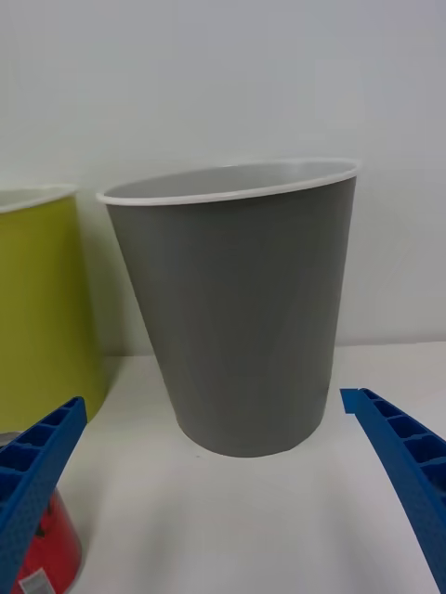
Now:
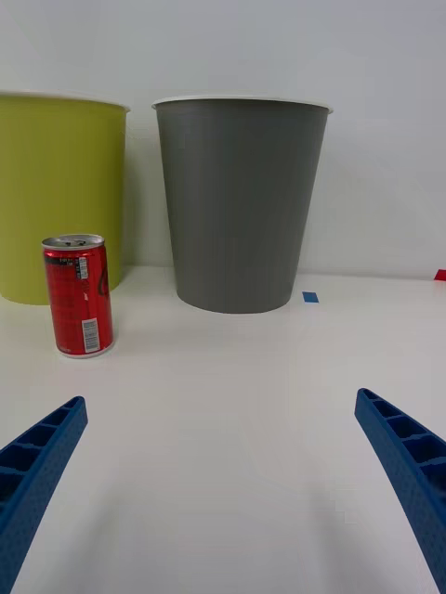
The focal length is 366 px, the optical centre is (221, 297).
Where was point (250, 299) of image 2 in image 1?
[271, 438]
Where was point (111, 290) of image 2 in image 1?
[91, 420]
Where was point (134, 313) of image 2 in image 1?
[118, 471]
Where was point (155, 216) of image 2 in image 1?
hidden
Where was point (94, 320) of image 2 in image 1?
[40, 572]
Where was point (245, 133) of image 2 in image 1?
[233, 245]
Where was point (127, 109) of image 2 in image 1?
[75, 193]
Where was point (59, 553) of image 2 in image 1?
out of view
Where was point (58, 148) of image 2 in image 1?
out of view
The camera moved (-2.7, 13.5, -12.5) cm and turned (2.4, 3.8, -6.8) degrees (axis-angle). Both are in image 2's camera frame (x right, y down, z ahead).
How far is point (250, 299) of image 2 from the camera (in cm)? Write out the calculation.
In image 1: (271, 438)
Lens distortion: small
Without the rotation = (271, 438) rotated by (-2.4, -3.8, 6.8) degrees = (229, 459)
Shift in y = 459 − 299 = 160 px
Pixels from centre = 459 − 297 = 162 px
Depth = (focal length × move down − pixels from centre × move ahead) ÷ shift = (366 × 13.5 − 162 × (-12.5)) ÷ 160 = (4941 − (-2025)) ÷ 160 = 6966 ÷ 160 = 43.5 cm
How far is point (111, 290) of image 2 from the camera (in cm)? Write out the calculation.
In image 1: (91, 420)
Lens distortion: small
Without the rotation = (91, 420) rotated by (-2.4, -3.8, 6.8) degrees = (46, 422)
Shift in y = 422 − 290 = 132 px
Pixels from centre = 422 − 297 = 125 px
Depth = (focal length × move down − pixels from centre × move ahead) ÷ shift = (366 × 13.5 − 125 × (-12.5)) ÷ 132 = (4941 − (-1562.5)) ÷ 132 = 6503.5 ÷ 132 = 49.3 cm
